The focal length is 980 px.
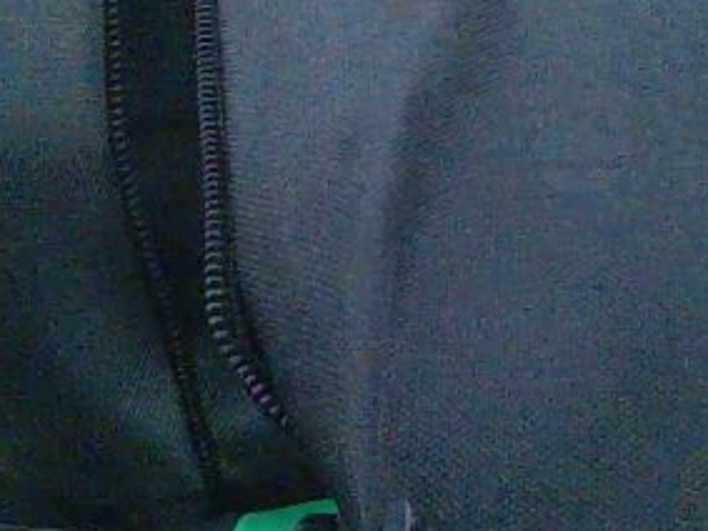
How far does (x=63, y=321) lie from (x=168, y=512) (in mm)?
33

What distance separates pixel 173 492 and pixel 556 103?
8.2 cm

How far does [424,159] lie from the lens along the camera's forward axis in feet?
0.45

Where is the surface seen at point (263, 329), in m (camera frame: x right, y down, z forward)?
(-0.011, 0.008, 0.125)

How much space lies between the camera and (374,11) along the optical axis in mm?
140

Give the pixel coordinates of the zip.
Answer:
(213, 118)

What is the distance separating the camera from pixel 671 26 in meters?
0.15

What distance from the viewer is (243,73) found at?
0.458 ft

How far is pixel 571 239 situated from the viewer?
0.14 meters

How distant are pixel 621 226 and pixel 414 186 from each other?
3.3 cm

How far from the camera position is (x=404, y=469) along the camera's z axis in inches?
4.87

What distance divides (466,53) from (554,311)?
4.0cm

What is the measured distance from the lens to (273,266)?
128 millimetres

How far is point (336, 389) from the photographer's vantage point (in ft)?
0.39

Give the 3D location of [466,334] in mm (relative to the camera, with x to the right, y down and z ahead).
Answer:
(15, 9, 132)
